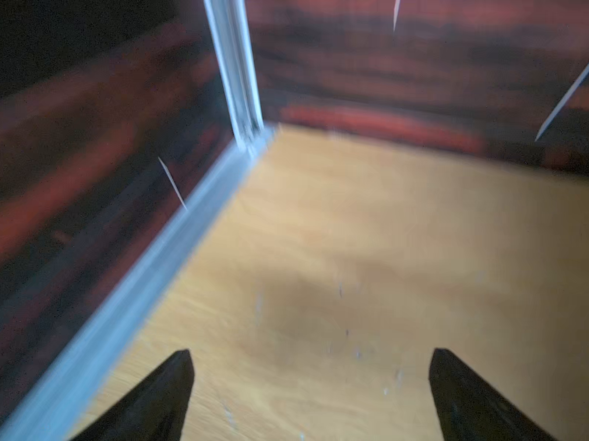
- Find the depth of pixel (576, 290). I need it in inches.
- about 9.6 inches
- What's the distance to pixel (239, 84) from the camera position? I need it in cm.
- about 40.9 centimeters
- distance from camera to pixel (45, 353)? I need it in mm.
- about 247 millimeters
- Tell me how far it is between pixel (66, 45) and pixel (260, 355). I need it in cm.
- about 29.6 centimeters
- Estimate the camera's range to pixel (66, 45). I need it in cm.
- about 21.6 centimeters
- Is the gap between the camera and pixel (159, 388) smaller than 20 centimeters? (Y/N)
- Y
